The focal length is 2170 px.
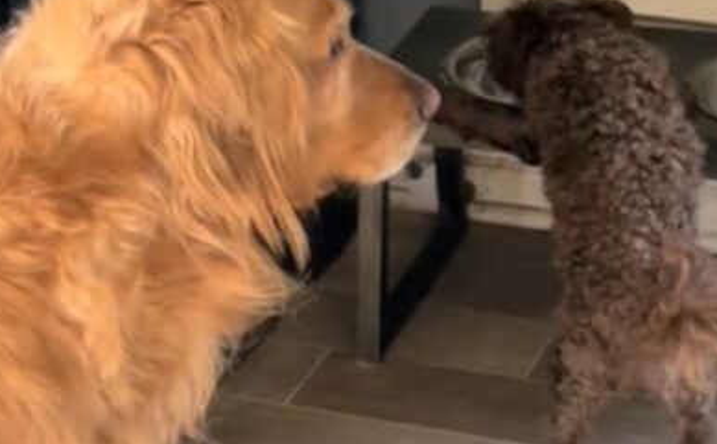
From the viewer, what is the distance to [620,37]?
258 centimetres

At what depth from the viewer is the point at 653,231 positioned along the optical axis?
2.41m

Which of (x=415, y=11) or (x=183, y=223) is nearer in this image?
(x=183, y=223)

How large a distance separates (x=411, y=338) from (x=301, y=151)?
51.7 inches

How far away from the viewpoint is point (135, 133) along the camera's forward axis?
5.29ft

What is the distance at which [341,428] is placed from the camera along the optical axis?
2783 mm

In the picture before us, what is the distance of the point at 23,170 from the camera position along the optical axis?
1622 mm

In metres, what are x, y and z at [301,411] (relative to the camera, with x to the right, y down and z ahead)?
(-0.07, 0.25, 2.83)

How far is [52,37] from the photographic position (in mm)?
1649

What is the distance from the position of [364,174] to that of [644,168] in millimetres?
654

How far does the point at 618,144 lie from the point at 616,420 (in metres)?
0.46

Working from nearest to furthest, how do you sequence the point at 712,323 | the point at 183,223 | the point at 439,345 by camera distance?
the point at 183,223, the point at 712,323, the point at 439,345

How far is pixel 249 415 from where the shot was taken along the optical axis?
283 cm

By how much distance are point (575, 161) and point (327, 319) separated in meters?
0.67

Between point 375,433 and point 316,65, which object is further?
point 375,433

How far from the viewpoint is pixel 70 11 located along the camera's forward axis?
164cm

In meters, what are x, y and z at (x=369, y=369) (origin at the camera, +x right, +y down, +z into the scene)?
(0.01, 0.20, 2.92)

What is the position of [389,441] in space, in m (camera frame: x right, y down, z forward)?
(0.04, 0.28, 2.75)

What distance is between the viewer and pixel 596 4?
2.65 metres

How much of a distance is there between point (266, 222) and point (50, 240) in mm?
163

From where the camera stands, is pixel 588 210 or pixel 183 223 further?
pixel 588 210

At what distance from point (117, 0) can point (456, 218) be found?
5.46 ft

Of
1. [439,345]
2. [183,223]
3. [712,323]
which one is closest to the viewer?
[183,223]
